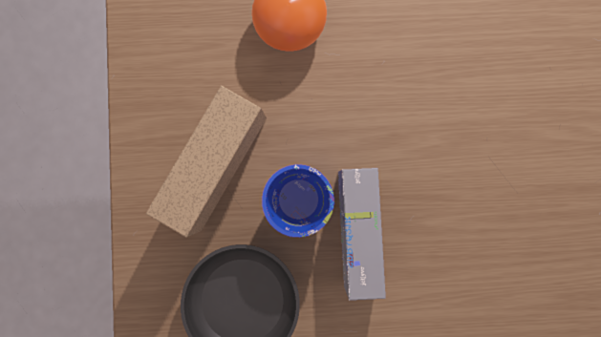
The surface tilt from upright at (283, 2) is 82 deg.
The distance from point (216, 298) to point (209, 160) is 14.2 cm.
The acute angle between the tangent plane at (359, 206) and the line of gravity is 90 deg.
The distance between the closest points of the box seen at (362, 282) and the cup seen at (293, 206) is 0.8 cm.
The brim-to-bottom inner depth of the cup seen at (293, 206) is 6.1 cm.
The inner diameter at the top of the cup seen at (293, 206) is 5.3 cm.
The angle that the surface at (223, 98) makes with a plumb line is 90 deg.
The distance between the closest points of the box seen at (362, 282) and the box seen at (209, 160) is 8.1 cm.
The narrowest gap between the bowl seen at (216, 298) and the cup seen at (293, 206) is 2.5 cm.
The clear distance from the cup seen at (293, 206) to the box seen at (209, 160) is 3.3 cm.
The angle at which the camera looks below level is 88 deg.
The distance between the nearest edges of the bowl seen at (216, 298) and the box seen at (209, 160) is 2.1 cm.
